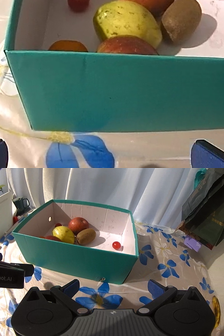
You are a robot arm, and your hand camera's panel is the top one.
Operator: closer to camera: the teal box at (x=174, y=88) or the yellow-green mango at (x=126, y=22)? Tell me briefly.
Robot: The teal box, I think.
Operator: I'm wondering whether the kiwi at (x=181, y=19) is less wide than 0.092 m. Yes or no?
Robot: yes
